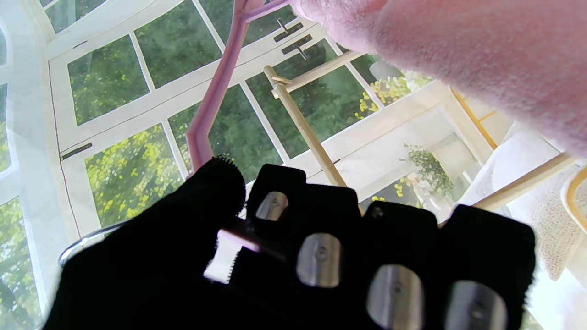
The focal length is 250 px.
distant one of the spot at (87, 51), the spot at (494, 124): spot at (87, 51)
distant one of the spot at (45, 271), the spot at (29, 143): spot at (29, 143)
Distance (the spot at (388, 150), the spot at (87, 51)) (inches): 29
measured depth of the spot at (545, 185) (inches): 18
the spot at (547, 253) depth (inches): 16
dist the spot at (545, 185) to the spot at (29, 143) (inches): 41
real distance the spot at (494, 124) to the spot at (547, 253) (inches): 10
